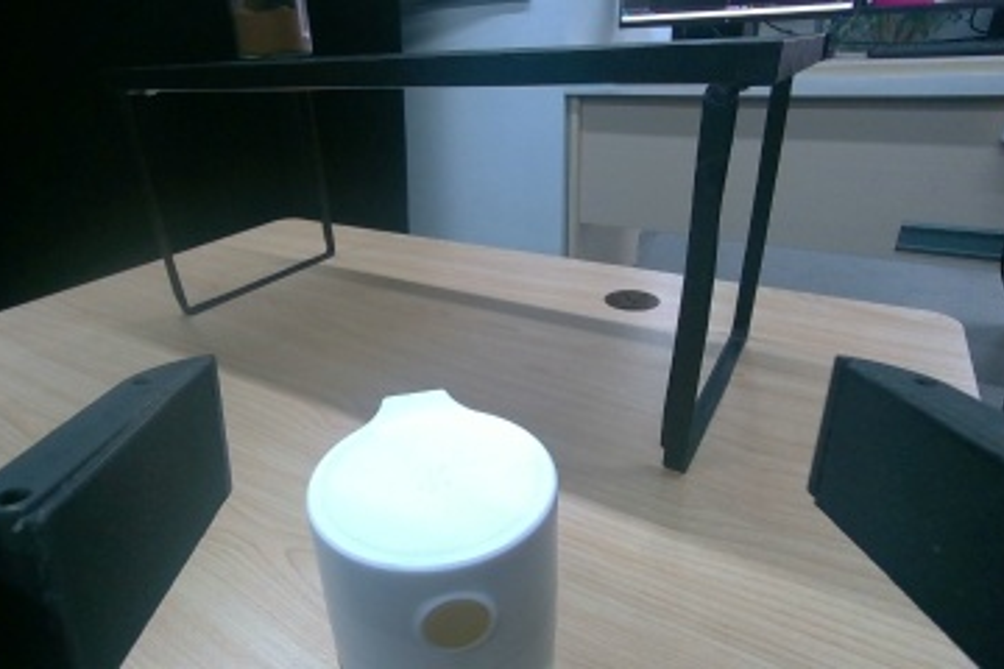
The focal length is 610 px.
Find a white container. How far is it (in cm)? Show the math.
Location: (433, 550)
Endpoints: (310, 529), (556, 529)
Span in the image = 556 - 310 = 246 px
Real span ~ 6.1 cm
Distance from the camera = focal length * real span / span in the image = 610 * 6.1 / 246 = 15.1 cm
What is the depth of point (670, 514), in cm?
37.3
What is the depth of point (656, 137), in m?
1.666
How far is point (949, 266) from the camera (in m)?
1.456
